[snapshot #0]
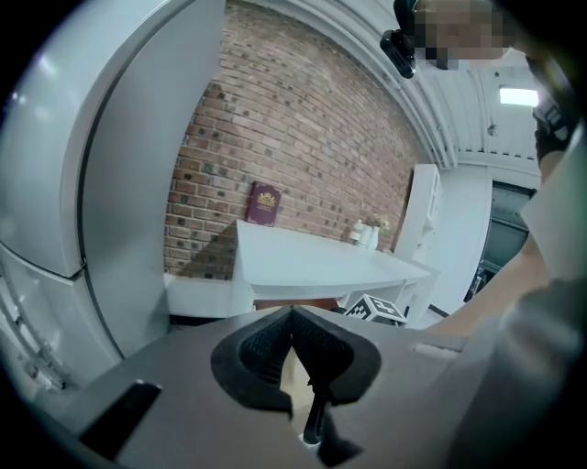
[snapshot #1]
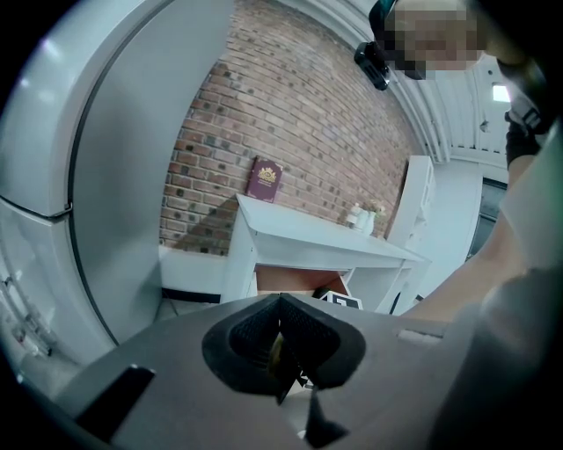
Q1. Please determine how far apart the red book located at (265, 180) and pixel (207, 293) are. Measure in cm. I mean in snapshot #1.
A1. Best guess: 78.6 cm.

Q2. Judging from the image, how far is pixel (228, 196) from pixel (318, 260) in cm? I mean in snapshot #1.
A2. Looks like 58.5 cm.

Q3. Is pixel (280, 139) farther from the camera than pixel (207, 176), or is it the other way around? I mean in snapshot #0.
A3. That's pixel (280, 139).

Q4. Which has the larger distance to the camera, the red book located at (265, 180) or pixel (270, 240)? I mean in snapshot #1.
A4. Looks like the red book located at (265, 180).

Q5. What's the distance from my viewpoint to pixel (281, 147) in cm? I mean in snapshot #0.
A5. That's 72.0 cm.

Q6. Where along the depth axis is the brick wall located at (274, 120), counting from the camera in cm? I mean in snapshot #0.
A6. About 65.7 cm from the camera.

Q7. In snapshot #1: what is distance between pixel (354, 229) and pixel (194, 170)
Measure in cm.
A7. About 116.0 cm apart.

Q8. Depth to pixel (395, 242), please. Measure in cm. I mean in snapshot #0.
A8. I'd say 153.1 cm.

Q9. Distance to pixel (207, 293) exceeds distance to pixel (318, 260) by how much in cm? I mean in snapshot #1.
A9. I'd say 44.7 cm.

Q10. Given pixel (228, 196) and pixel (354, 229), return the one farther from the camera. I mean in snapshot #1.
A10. Probably pixel (354, 229).

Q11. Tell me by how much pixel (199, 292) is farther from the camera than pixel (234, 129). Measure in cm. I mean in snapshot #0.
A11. Pixel (199, 292) is farther by 11.5 cm.

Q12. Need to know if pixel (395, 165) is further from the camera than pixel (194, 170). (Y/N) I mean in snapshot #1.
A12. Y

